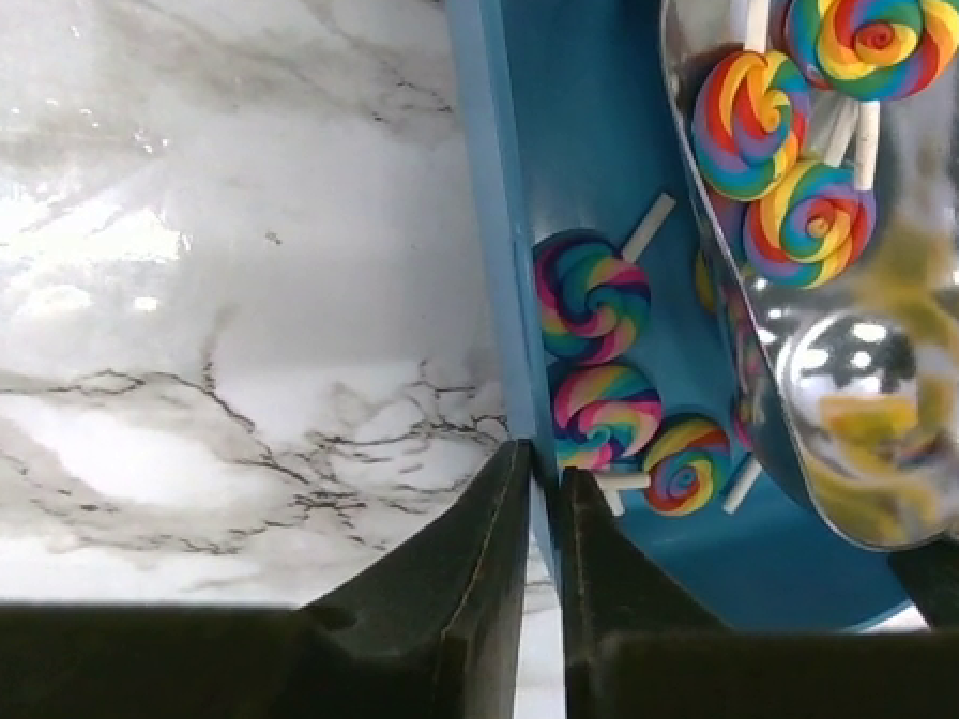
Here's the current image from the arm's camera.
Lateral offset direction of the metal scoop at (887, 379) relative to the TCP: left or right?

right

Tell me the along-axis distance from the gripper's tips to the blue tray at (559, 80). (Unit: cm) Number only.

5.7

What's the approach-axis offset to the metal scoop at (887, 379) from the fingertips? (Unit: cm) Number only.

1.9

